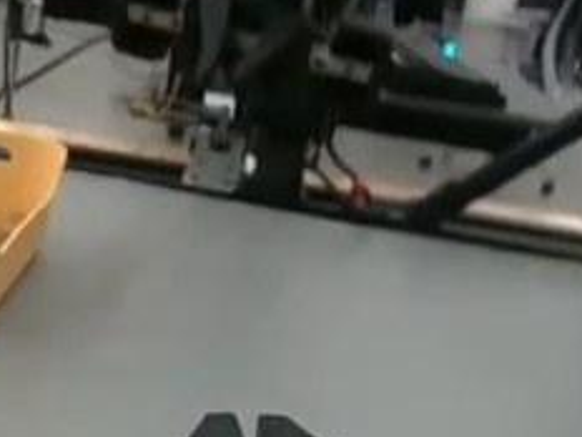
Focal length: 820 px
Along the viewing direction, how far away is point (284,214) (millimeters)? I'd estimate 760 millimeters.
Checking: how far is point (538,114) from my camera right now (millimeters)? Its depth is about 1176 millimeters.
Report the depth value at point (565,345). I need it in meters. About 0.617 meters from the camera.
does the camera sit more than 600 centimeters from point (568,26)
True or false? false
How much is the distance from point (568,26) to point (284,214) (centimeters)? Somewhere around 408.3 centimeters.
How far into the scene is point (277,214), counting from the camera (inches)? Around 29.8 inches.
